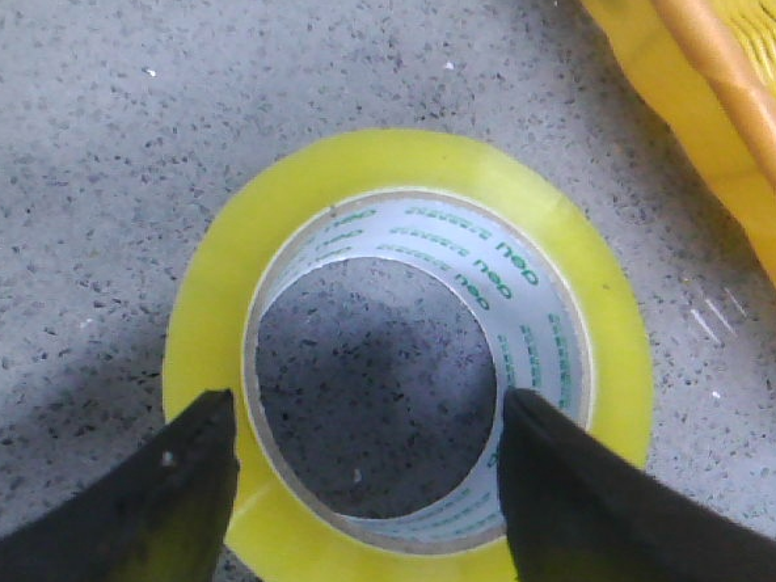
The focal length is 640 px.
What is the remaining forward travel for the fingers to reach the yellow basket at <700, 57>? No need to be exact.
That'd be 3 inches.
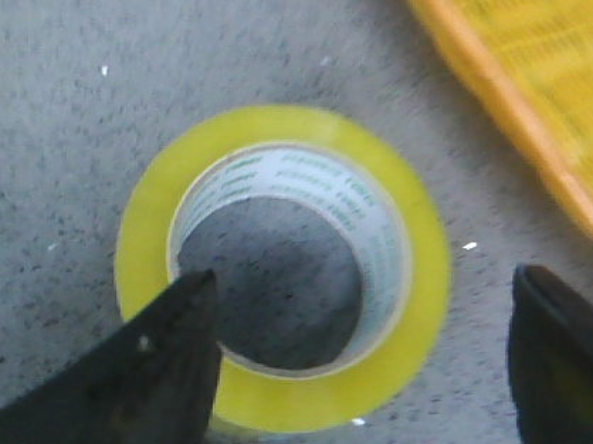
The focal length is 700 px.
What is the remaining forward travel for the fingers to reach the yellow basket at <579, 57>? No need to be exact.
That'd be 10 inches.
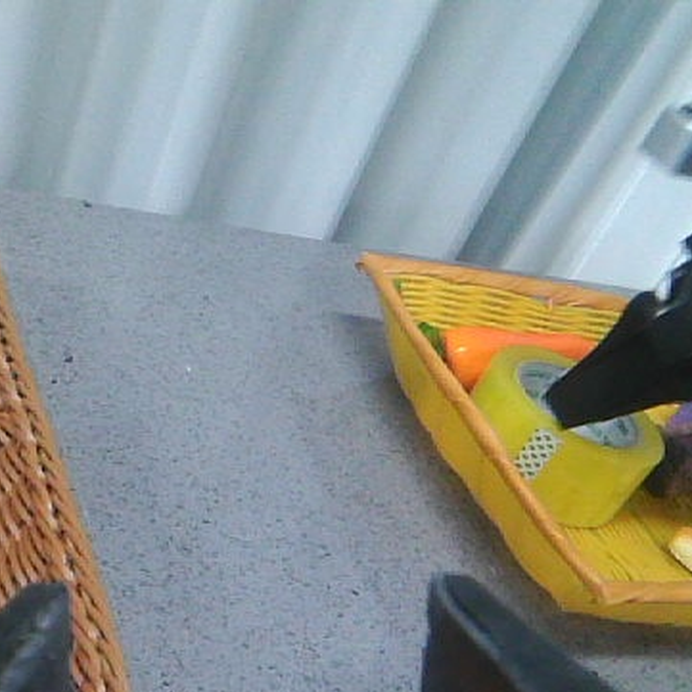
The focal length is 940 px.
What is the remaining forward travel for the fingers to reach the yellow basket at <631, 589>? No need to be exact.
That'd be 10 inches.
